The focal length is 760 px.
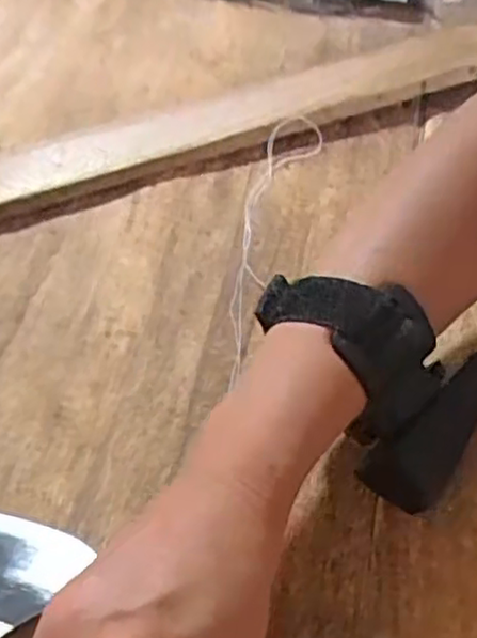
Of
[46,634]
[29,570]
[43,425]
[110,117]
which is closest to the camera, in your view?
[46,634]

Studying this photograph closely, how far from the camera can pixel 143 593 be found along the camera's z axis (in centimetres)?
22.5

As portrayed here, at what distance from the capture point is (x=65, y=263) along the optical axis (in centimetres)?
41.4

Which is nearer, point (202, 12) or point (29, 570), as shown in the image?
point (29, 570)

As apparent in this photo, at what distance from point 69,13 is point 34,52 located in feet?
0.162

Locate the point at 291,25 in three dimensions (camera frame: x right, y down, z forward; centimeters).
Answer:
(3.8, -20.3, 55.0)

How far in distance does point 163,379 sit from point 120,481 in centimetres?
5.7

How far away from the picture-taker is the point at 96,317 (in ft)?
1.268

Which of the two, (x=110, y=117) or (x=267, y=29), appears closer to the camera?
(x=110, y=117)

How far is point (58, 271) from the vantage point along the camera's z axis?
0.410 m

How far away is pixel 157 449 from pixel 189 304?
0.280ft

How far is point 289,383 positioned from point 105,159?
0.233 metres

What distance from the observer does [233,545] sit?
0.236 metres

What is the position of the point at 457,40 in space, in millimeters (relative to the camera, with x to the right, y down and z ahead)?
(141, -178, 500)

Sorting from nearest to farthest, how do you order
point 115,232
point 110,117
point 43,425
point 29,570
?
point 29,570
point 43,425
point 115,232
point 110,117

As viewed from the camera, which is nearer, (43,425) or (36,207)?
(43,425)

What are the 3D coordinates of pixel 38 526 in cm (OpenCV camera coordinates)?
(-8.2, 8.5, 31.2)

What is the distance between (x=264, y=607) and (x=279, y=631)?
0.059m

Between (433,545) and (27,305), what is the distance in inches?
9.10

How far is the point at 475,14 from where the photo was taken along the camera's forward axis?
1.833ft

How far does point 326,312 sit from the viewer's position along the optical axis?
0.903ft

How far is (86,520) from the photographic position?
0.316m

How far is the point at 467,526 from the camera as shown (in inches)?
12.19
